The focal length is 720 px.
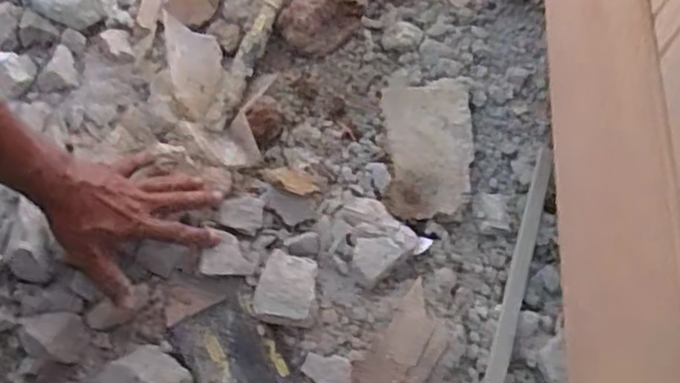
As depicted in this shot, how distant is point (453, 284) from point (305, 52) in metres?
0.32

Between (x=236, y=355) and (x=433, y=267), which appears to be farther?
(x=433, y=267)

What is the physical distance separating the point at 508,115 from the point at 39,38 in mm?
553

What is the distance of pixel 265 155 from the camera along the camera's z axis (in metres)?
0.79

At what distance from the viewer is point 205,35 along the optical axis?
0.84 meters

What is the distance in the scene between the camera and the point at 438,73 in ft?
2.81

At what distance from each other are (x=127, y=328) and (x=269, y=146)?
9.58 inches

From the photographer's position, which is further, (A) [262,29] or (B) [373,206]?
(A) [262,29]

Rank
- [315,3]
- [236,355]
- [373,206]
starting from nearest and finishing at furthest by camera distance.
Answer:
[236,355]
[373,206]
[315,3]

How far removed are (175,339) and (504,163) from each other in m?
0.41

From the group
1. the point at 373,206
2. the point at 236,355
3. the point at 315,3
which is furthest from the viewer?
the point at 315,3

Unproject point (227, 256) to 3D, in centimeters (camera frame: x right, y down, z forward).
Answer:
(-11.2, 6.4, 70.8)

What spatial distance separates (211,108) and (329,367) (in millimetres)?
320

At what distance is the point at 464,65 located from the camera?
864 mm

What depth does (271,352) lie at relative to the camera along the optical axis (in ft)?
2.22

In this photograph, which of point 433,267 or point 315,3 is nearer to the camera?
point 433,267

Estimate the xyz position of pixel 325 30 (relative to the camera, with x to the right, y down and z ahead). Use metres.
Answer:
(-0.016, -0.184, 0.827)

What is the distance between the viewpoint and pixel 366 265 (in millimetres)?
695

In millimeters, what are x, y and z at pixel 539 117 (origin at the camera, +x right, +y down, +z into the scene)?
(235, -87, 857)

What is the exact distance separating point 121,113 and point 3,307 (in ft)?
0.82

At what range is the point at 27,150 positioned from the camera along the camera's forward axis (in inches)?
22.06

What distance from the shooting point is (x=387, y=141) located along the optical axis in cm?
80.3

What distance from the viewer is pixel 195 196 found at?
71.3 cm
